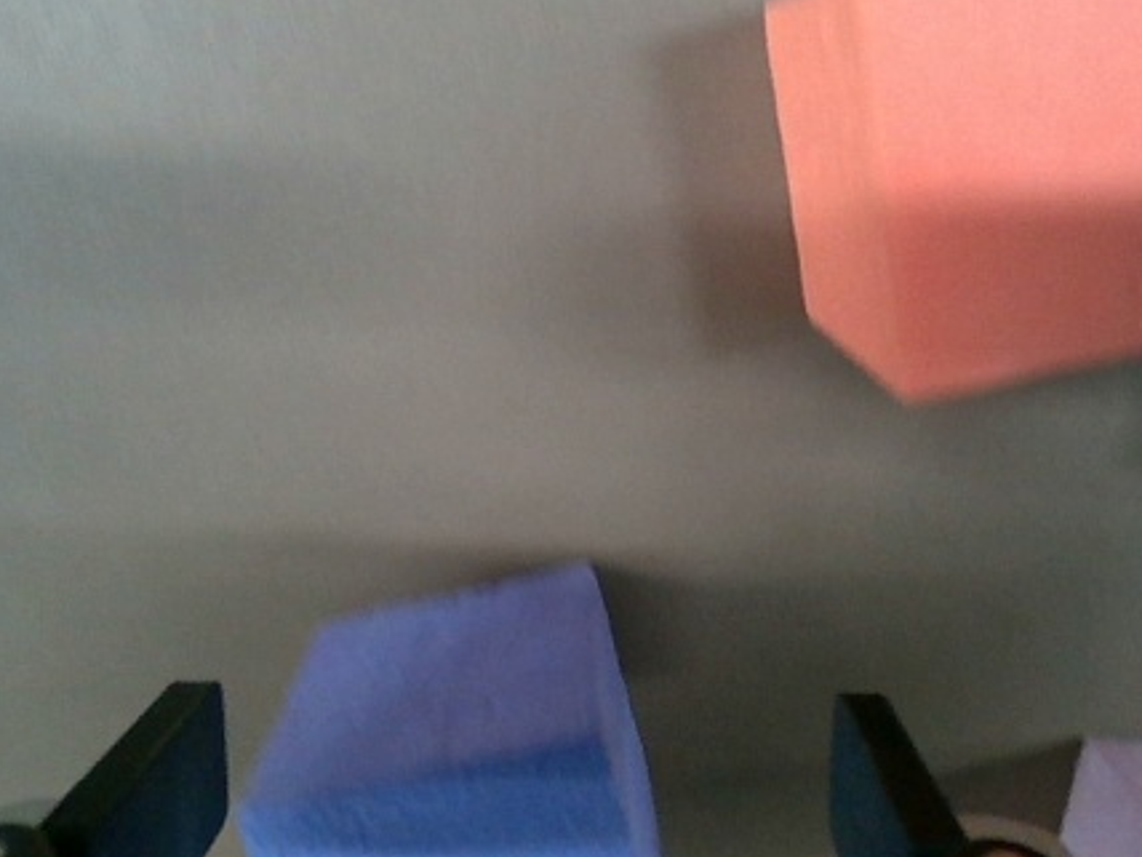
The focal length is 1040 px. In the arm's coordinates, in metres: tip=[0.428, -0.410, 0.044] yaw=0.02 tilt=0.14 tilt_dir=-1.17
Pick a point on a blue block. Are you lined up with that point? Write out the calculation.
Blue block: at (460, 780)
Spot straight below the gripper: (530, 743)
Gap right in the picture ≈ -0.011 m
Gap up in the picture ≈ -0.004 m
Picture right, in the arm's axes = (cos(yaw), sin(yaw)) = (cos(0.02), sin(0.02)) = (1.000, 0.020)
Picture up, in the arm's axes = (-sin(yaw), cos(yaw)) = (-0.020, 1.000)
Move = gap right × picture right + gap up × picture up = -0.011 × (1.000, 0.020) + (-0.004) × (-0.020, 1.000) = (-0.011, -0.004) m
Goal = tip + move = (0.428, -0.410) + (-0.011, -0.004) = (0.417, -0.414) m
Distance to move = √((-0.011)² + (-0.004)²) = 0.012 m
Lined up (within 0.02 m)? 0.012 < 0.02, so yes
